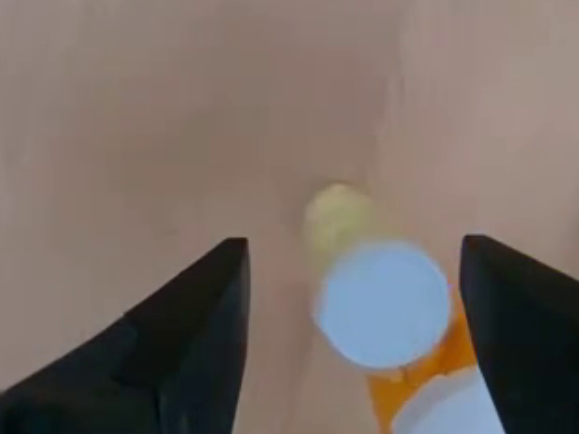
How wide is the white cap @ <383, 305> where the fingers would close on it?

1.1 in

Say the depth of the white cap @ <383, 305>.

4.8 in

